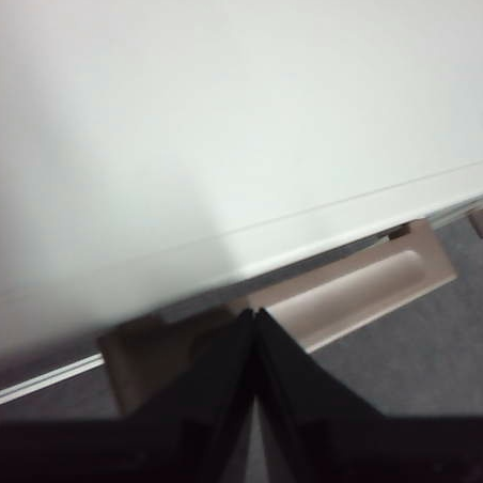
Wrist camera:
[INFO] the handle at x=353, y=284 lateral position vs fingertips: right by 3.3 cm
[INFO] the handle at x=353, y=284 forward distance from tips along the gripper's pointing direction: 4.4 cm
